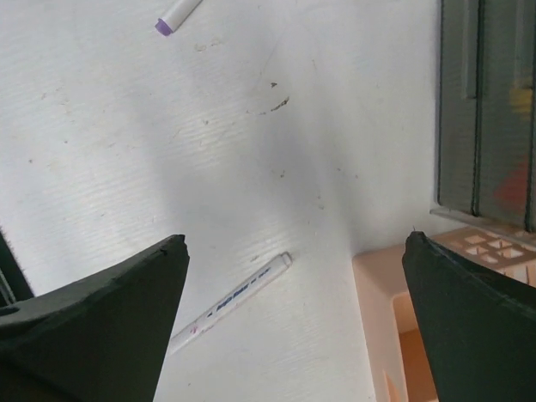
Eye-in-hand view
Cropping in from just one edge, from which edge, top or bottom, would the purple cap at (162, 27) survive longer than the white marker at (264, 277)?
[A] bottom
[B] top
[A] bottom
Do you agree or disagree: the gripper isn't to the right of the purple cap at (162, 27) in the wrist camera image.
[A] disagree
[B] agree
[A] disagree
Looking through the wrist camera, on which side of the gripper would you find the purple cap at (162, 27): right or left?
[A] left
[B] right
[A] left
